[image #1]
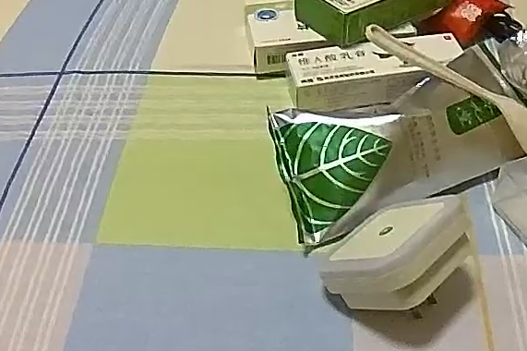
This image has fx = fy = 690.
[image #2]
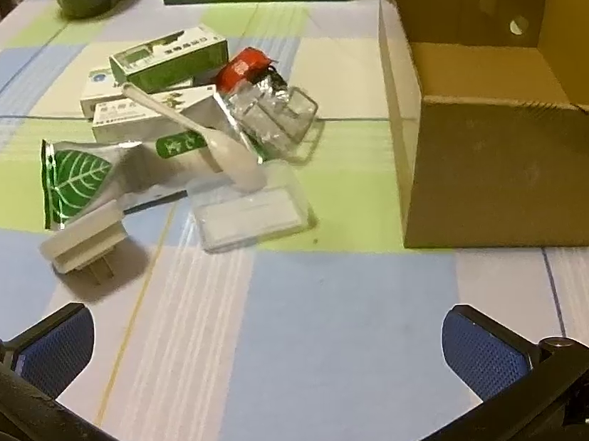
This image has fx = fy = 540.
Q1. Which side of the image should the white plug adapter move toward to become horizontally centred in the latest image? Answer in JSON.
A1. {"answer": "right"}

